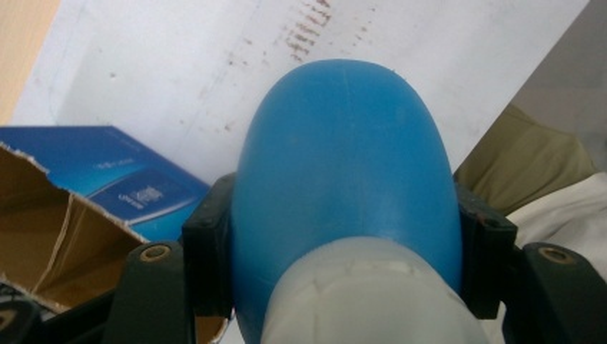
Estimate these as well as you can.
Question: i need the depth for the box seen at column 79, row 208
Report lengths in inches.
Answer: ~9.7 in

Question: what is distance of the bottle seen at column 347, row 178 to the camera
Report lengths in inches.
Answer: ~2.9 in

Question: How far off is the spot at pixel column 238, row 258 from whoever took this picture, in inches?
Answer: ~3.1 in

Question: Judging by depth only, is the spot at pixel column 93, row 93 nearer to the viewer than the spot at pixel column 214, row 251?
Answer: no

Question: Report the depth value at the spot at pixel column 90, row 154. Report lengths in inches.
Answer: ~11.7 in

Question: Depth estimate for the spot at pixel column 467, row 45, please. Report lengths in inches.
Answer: ~13.6 in

